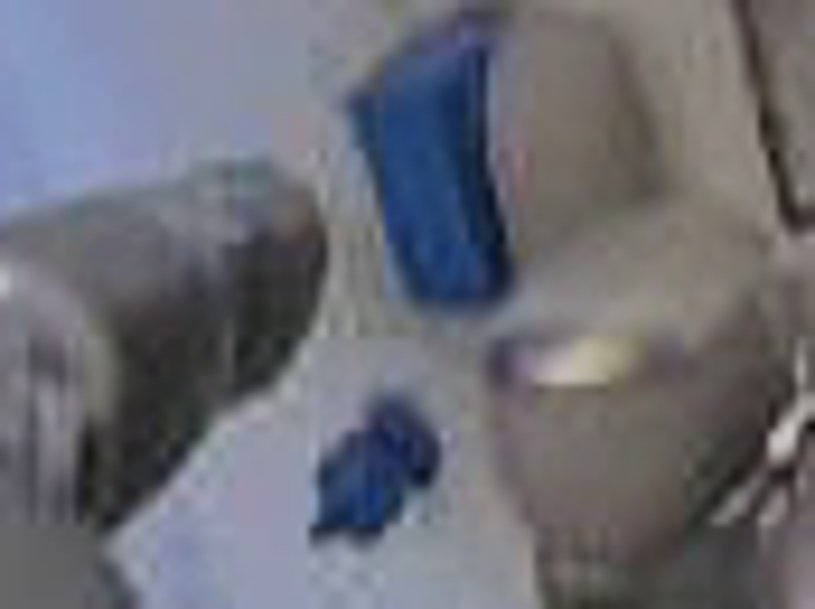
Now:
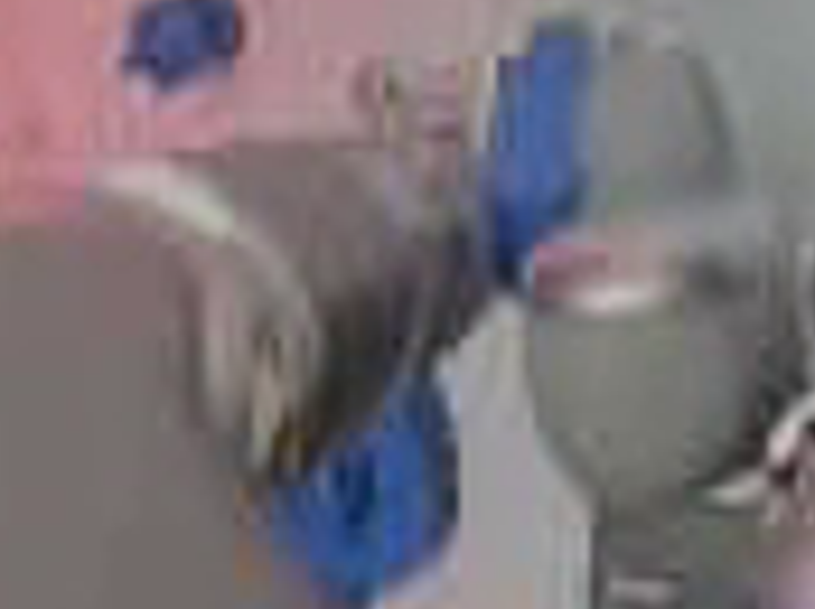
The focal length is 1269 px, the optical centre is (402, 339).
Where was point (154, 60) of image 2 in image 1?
[348, 517]
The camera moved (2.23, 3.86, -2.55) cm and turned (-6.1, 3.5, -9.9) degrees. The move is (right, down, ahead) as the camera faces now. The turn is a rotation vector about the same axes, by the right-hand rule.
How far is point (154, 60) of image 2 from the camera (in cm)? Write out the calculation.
In image 1: (348, 517)
Lens distortion: too large to triangulate
Depth: about 21.5 cm
